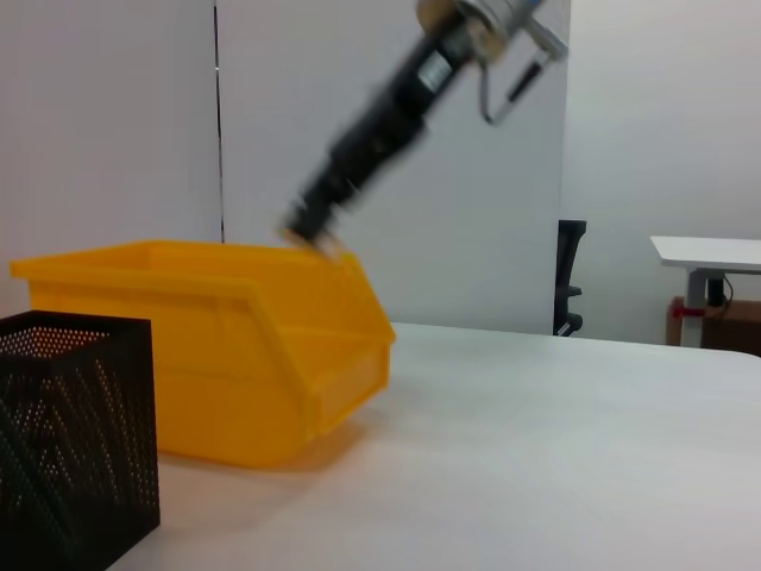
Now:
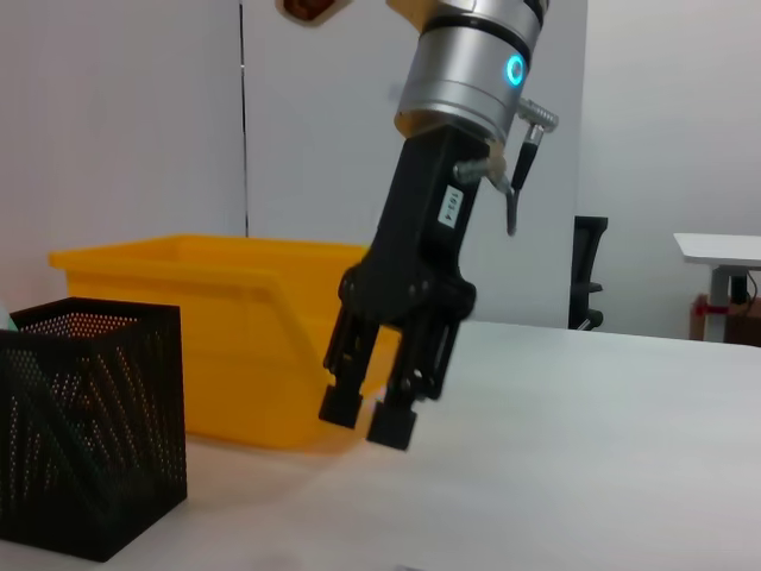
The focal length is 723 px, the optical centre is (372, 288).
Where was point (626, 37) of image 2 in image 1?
[601, 41]
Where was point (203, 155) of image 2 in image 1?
[177, 158]
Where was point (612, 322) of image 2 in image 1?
[591, 326]
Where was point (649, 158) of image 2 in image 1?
[626, 162]
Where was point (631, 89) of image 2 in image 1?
[608, 93]
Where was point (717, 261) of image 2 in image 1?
[694, 264]
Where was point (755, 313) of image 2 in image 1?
[731, 315]
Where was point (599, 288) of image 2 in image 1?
[579, 292]
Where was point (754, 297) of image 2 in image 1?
[730, 300]
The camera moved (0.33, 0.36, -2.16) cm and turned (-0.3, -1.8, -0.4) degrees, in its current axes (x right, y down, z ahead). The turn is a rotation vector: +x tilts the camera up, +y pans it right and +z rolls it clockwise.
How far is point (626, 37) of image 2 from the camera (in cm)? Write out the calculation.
Match in image 1: (601, 41)
Lens distortion: small
Without the rotation = (601, 41) rotated by (0.3, 1.8, 0.4) degrees = (628, 36)
Disparity in x = 628 - 626 = 2 px, too small to triangulate
Depth by eye ~ 249.3 cm
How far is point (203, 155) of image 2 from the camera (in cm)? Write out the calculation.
Match in image 1: (177, 158)
Lens distortion: small
Without the rotation = (177, 158) rotated by (0.3, 1.8, 0.4) degrees = (202, 154)
Disparity in x = 202 - 203 = -1 px, too small to triangulate
Depth by eye ~ 82.8 cm
